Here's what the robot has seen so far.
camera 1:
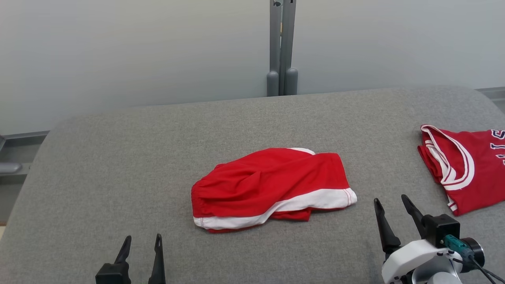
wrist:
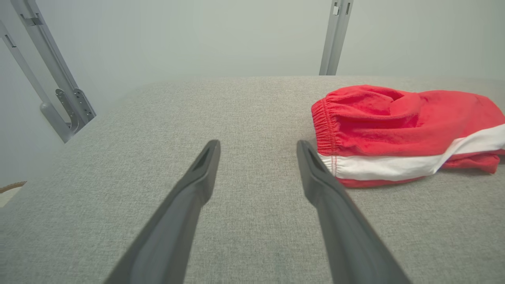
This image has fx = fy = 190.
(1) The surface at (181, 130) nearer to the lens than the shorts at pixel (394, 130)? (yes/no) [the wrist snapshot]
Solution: no
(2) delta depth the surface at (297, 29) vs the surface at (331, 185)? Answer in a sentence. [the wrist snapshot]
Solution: It's 59.8 centimetres farther away.
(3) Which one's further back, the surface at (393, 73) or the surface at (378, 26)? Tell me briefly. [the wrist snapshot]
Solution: the surface at (393, 73)
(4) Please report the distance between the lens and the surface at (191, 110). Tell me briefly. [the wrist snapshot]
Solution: About 32.3 centimetres.
